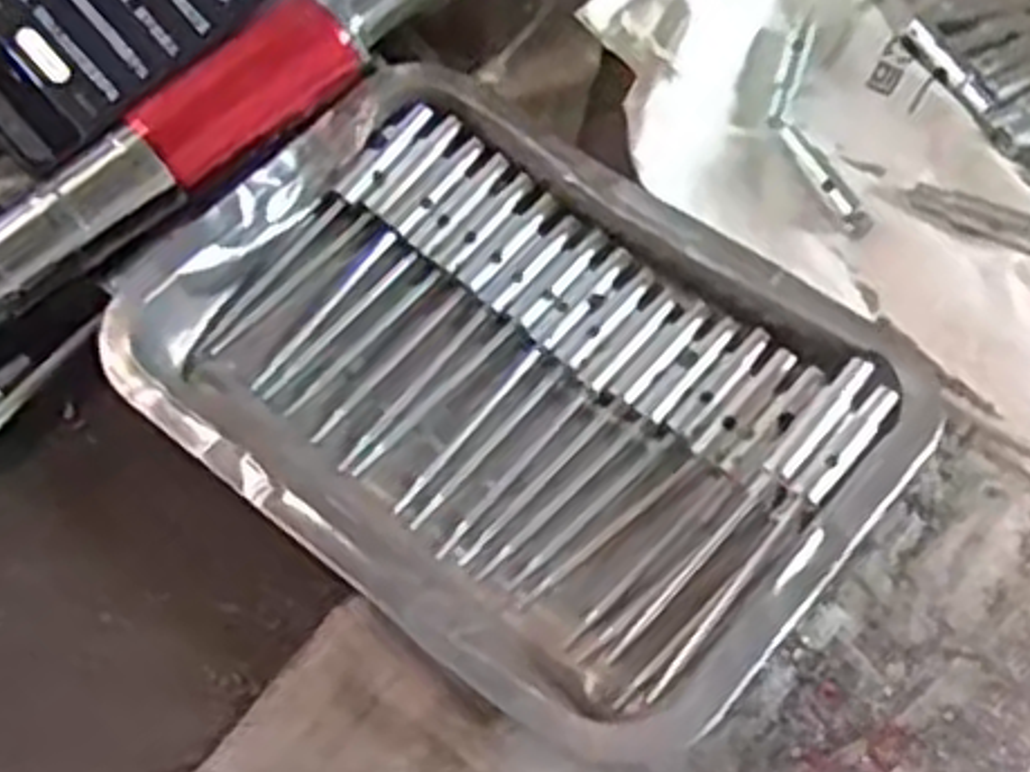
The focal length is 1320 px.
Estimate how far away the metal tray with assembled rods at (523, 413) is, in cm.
46.0
